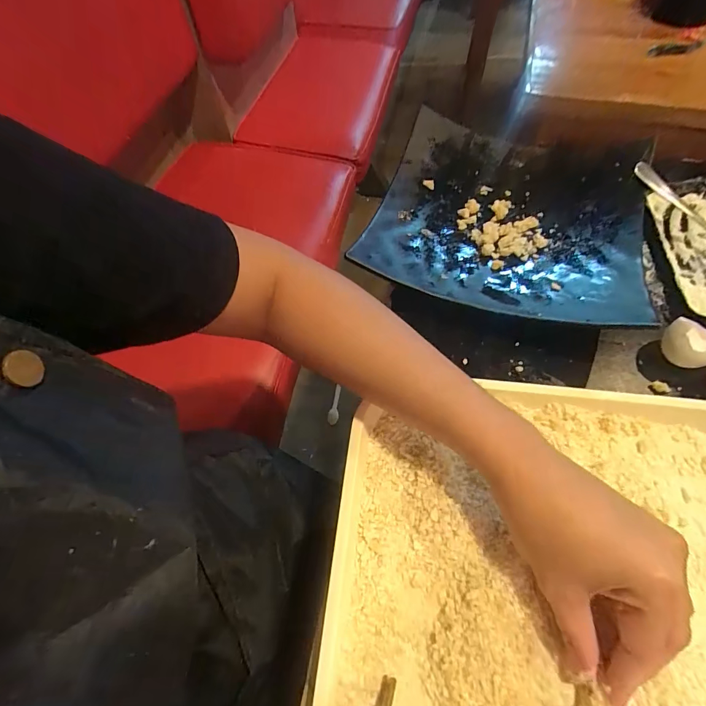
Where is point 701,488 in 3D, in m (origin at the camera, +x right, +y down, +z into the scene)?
(0.243, 0.095, 0.273)

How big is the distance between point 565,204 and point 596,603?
0.35 metres

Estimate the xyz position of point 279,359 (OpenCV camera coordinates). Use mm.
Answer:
(-103, 9, 545)

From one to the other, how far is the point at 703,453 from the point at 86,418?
39.3cm

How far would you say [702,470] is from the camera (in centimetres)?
27.9

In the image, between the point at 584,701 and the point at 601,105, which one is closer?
the point at 584,701

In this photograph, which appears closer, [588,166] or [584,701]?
[584,701]

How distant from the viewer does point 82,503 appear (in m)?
0.16

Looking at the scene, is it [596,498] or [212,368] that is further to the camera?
[212,368]

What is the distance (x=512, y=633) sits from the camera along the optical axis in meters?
0.23

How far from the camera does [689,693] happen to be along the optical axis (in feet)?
0.69

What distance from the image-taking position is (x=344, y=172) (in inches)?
30.77

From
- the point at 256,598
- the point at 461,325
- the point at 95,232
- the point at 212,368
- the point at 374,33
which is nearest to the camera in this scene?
the point at 95,232

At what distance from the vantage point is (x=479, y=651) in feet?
0.73

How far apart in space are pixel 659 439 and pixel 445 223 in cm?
26.6

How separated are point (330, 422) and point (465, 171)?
0.84m

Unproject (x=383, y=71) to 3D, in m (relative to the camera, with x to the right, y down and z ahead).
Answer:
(0.078, -0.723, 1.005)

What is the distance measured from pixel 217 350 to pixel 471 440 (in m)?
0.38

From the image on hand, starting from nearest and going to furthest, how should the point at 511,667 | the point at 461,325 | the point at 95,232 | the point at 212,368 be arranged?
1. the point at 95,232
2. the point at 511,667
3. the point at 461,325
4. the point at 212,368

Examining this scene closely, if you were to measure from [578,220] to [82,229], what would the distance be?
0.41m

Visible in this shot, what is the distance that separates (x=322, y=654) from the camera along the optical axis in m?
0.23

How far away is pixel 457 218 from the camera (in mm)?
412

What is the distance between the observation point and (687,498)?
271mm
